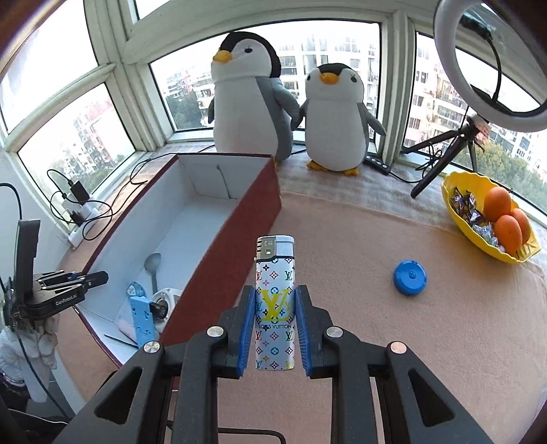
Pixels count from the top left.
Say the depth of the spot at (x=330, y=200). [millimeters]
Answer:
349 millimeters.
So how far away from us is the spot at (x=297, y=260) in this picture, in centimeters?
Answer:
28.9 centimeters.
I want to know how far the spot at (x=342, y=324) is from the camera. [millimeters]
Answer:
227 millimeters.
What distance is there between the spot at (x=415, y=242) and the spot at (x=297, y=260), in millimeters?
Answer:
189 millimeters.
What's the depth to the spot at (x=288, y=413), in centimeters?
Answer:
17.1 centimeters.
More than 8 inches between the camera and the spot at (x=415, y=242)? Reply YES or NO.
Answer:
YES.
